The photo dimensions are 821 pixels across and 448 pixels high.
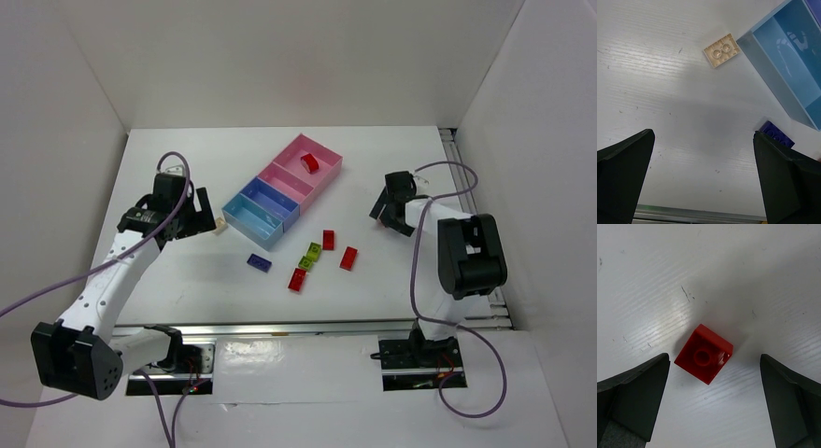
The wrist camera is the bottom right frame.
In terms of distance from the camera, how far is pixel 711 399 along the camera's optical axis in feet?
0.55

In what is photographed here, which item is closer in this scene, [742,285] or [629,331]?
[742,285]

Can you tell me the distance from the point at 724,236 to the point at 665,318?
0.08 metres

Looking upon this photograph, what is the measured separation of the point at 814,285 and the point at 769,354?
6.0 cm

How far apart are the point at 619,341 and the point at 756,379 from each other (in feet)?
0.41

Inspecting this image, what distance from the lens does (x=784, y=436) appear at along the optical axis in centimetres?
9.0

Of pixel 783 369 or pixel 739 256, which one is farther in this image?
pixel 739 256

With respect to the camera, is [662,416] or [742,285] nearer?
[742,285]

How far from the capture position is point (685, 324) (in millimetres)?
150

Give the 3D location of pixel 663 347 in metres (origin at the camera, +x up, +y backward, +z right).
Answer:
(-0.010, -0.160, -0.039)

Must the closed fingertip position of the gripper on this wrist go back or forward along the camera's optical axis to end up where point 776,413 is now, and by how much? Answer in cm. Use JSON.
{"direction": "back", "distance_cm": 4.7}

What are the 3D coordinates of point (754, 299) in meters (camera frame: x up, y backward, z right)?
(0.027, -0.134, 0.034)

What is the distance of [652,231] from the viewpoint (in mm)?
134

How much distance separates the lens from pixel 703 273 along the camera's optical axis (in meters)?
0.14

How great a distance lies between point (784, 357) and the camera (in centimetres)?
14.3

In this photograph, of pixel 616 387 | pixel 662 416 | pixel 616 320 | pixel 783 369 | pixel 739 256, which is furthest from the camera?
pixel 662 416

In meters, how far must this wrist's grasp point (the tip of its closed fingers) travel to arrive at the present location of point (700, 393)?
0.04

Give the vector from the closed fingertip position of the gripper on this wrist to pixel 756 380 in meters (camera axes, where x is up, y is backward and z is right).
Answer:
(-0.020, -0.004, 0.036)

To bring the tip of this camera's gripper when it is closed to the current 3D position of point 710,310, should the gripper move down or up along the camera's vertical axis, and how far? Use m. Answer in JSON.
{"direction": "up", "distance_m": 0.038}

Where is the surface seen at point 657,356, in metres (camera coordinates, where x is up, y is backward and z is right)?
(-0.015, -0.136, -0.037)

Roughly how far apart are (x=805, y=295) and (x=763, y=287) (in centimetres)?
3.1

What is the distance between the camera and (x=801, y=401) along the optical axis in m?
0.07

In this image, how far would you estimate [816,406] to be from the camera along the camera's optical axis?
0.06 m

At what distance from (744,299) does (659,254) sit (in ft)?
0.24

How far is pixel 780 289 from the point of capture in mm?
129

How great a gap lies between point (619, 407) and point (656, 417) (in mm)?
50

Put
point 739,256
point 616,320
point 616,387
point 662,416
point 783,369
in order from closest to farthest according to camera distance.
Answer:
1. point 616,387
2. point 783,369
3. point 739,256
4. point 616,320
5. point 662,416
